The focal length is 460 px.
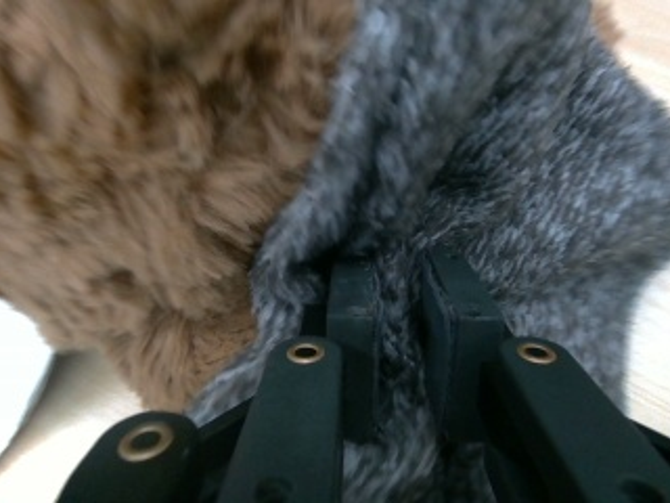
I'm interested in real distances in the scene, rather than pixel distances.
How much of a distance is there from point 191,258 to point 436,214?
0.057m

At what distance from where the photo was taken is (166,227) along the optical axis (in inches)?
3.77

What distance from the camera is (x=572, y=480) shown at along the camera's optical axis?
4.7cm

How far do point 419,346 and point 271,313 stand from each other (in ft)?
0.104

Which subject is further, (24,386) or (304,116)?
(24,386)

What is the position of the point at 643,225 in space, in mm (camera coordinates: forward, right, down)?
(131, 92, -8)

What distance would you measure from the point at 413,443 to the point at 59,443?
12.3 cm

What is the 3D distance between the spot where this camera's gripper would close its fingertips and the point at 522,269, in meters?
0.038

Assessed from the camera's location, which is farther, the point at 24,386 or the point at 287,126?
the point at 24,386

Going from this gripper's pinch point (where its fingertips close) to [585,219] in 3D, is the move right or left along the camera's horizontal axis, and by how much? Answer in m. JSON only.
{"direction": "right", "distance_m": 0.057}

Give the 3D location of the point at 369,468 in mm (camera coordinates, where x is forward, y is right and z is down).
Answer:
(87, 7, 42)

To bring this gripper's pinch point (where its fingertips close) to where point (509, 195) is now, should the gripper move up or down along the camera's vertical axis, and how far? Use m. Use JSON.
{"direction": "up", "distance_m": 0.020}

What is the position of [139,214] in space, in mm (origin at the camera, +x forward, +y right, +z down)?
(93, -39, -7)

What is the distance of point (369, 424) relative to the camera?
78 mm

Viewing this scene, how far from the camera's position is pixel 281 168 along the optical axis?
0.308 feet

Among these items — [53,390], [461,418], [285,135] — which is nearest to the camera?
[461,418]

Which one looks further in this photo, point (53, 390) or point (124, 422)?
point (53, 390)

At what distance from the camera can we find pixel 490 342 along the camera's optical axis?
75mm

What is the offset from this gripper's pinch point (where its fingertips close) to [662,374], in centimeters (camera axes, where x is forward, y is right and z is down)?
(3.1, 9.3, 3.4)

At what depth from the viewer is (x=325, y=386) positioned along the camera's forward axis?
0.063m

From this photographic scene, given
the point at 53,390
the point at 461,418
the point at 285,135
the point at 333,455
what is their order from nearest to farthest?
the point at 333,455, the point at 461,418, the point at 285,135, the point at 53,390

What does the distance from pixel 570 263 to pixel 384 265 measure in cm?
6.2

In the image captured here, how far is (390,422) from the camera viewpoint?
90mm

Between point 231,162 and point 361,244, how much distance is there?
0.041 meters

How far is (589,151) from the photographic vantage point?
0.417 feet

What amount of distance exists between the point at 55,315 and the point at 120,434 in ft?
0.186

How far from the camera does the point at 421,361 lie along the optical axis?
93 millimetres
